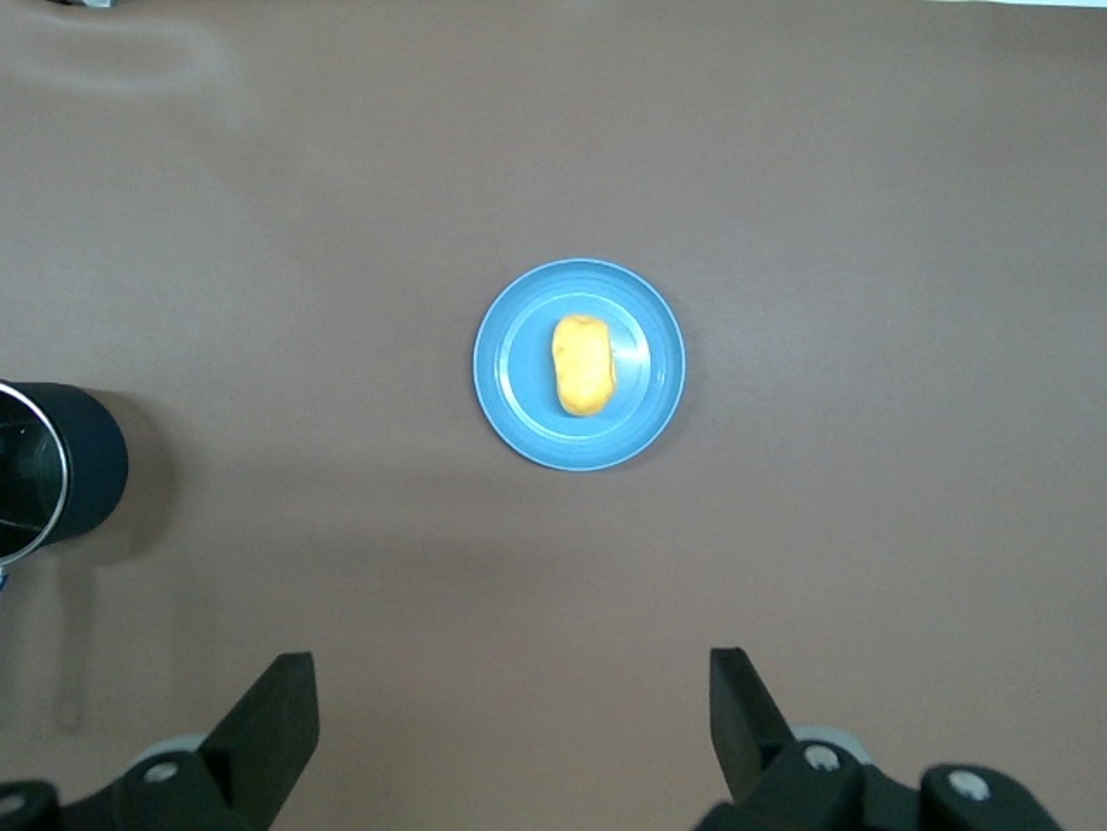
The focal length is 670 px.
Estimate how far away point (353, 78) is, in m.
0.65
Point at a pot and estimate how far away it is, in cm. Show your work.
Location: (87, 459)
Opposite edges: (64, 385), (64, 539)
Apparent size = 539 - 385 = 154 px
Actual size ≈ 14.8 cm
Depth = focal length * actual size / apparent size = 670 * 14.8 / 154 = 64.4 cm
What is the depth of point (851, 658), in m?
0.64
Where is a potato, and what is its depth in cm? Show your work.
Location: (585, 364)
Opposite edges: (578, 316), (589, 414)
Apparent size = sqrt((589 - 578)^2 + (414 - 316)^2) = 99 px
Actual size ≈ 8.9 cm
Depth = focal length * actual size / apparent size = 670 * 8.9 / 99 = 60.2 cm
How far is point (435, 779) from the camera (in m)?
0.67
